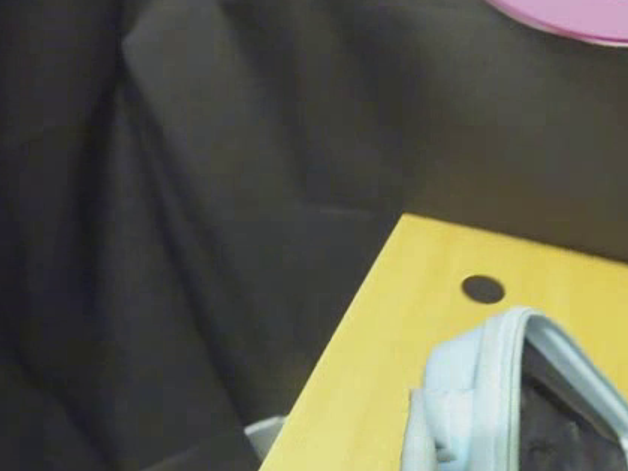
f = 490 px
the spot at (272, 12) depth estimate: 56.1 centimetres.
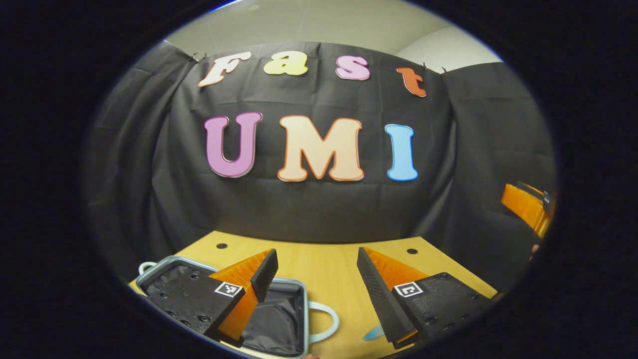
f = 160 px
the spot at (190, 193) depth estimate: 65.1 centimetres.
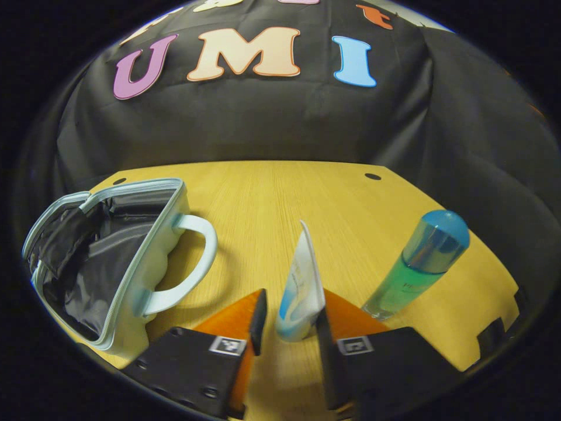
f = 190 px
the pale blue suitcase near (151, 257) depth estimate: 15.6 centimetres.
